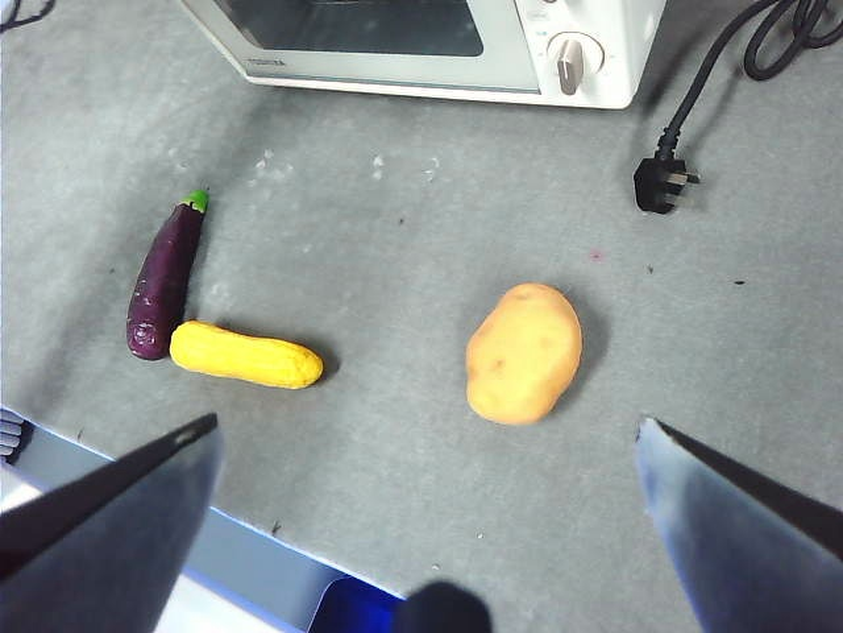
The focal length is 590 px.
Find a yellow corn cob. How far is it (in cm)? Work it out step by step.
Pixel: (246, 355)
Endpoints: (242, 380), (251, 335)
Apparent size = sqrt((251 - 242)^2 + (380 - 335)^2) = 46 px
True size: about 3.5 cm
Distance = focal length * true size / apparent size = 590 * 3.5 / 46 = 44.9 cm
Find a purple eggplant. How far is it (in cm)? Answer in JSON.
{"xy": [163, 277], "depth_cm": 50.8}
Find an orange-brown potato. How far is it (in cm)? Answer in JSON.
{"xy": [526, 352], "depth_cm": 34.7}
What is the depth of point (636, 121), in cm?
44.4
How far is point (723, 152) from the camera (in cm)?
41.2
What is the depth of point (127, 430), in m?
0.499
